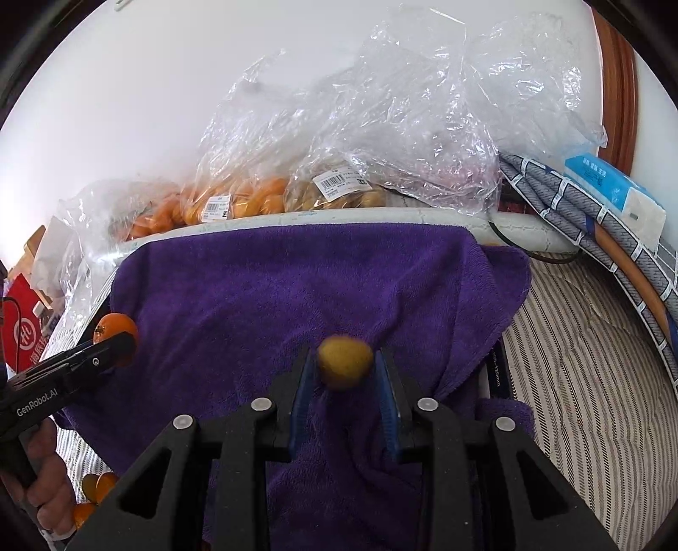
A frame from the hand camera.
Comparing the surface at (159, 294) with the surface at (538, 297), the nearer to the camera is the surface at (538, 297).
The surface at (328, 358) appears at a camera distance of 0.126 m.
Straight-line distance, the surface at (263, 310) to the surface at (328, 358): 0.076 m.
